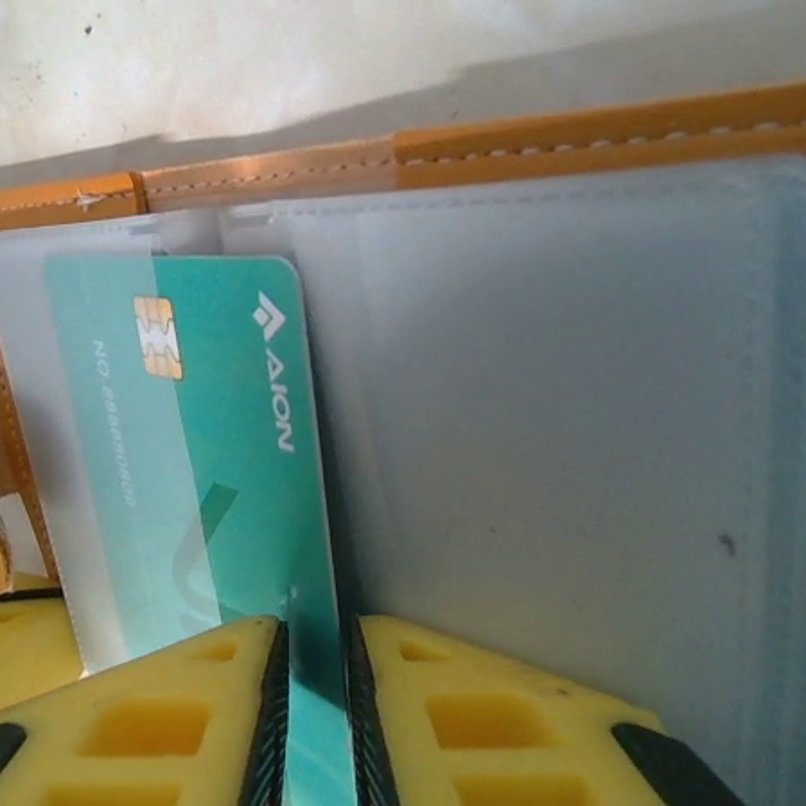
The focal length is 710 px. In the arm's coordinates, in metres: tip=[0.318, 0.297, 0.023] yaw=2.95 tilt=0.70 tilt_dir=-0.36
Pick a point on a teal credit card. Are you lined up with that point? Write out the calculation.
Teal credit card: at (212, 483)
Going straight down, the gripper lands at: (321, 649)
Offset right in the image ≈ -0.016 m
Offset up in the image ≈ 0.020 m
Image right, in the arm's axes = (cos(yaw), sin(yaw)) = (cos(2.95), sin(2.95)) = (-0.982, 0.190)
Image up, in the arm's axes = (-sin(yaw), cos(yaw)) = (-0.190, -0.982)
Move = offset right × image right + offset up × image up = -0.016 × (-0.982, 0.190) + 0.020 × (-0.190, -0.982) = (0.012, -0.023) m
Goal = tip + move = (0.318, 0.297) + (0.012, -0.023) = (0.330, 0.274) m
Length of the move = √(0.012² + (-0.023)²) = 0.026 m
Lined up (within 0.02 m)? 0.026 ≥ 0.02, so no
